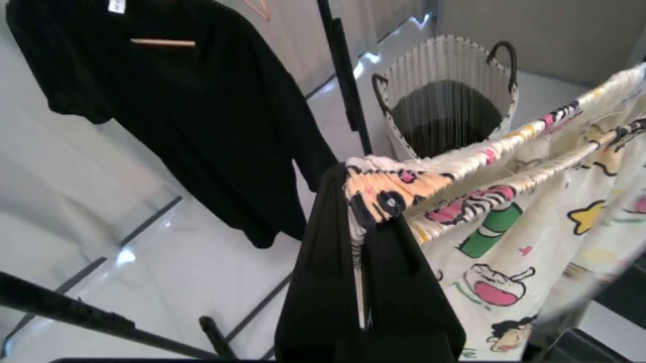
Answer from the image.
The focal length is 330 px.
* **point (x=621, y=22) z-depth:** 111.9 cm
* **distance from camera to point (x=432, y=19):** 185.5 cm
* **farther object (point (x=599, y=326) | point (x=230, y=260)):** point (x=230, y=260)
